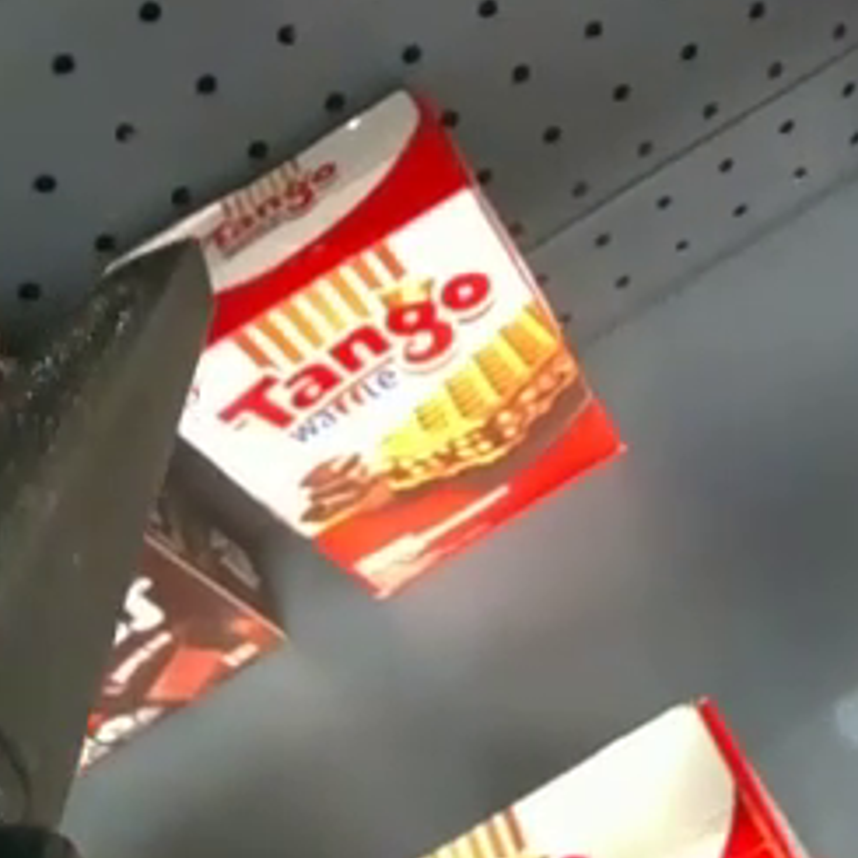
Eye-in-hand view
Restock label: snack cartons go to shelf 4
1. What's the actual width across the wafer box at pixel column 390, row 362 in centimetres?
I'd put it at 9.9cm.
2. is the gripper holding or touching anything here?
It doesn't clearly hold anything; the grey finger on the left overlaps the red and white Tango box in view, but contact can't be confirmed.
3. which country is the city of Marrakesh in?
Marrakesh is in Morocco.
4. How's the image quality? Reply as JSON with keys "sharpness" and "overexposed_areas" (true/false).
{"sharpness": "soft", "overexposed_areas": true}
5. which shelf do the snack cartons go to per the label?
They go to shelf 4.
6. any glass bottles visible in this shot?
No, none visible.
